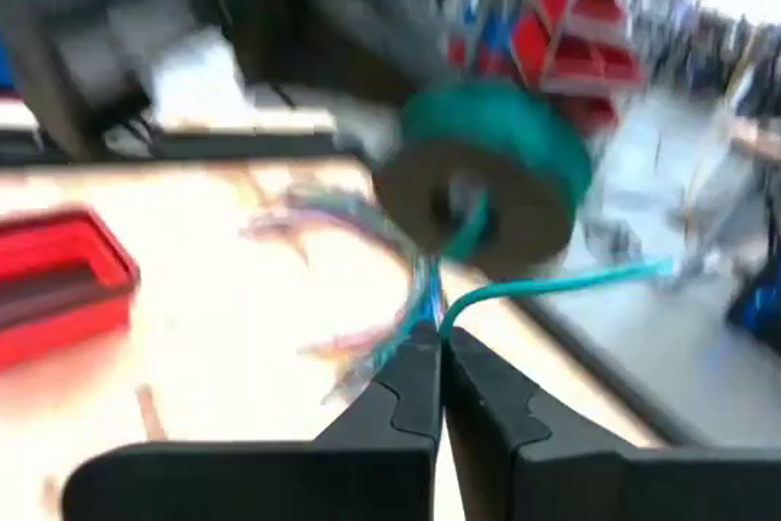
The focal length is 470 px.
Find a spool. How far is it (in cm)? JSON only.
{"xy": [489, 145], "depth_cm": 13.0}
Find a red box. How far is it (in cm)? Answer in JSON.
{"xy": [36, 275], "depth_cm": 37.0}
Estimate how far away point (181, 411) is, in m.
0.313
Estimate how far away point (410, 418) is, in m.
0.063
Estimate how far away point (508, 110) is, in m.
0.136
